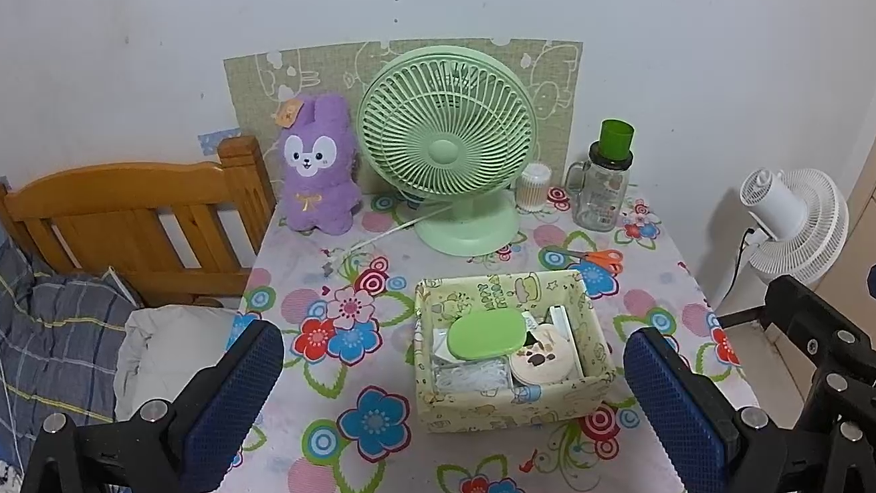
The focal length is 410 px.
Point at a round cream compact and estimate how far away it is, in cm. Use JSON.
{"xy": [544, 362], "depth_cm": 42.1}
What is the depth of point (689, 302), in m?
0.54
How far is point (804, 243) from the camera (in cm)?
62.7
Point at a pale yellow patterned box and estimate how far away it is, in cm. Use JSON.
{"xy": [444, 301], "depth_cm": 48.3}
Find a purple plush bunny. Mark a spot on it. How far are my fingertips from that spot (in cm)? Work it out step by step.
Where the fingertips would meet: at (450, 313), depth ~ 13.1 cm
Purple plush bunny: at (321, 192), depth ~ 63.1 cm
Ahead = object depth - fingertip depth = 63.1 - 13.1 = 50.0 cm
Right of the fingertips ~ -20.6 cm
Down from the fingertips ~ -5.6 cm
Straight-line distance = sqrt(ahead**2 + right**2 + down**2) = sqrt(50.0**2 + (-20.6)**2 + (-5.6)**2) = 54.4 cm
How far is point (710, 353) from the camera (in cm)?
46.7
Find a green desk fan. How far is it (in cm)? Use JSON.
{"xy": [444, 120], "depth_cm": 44.5}
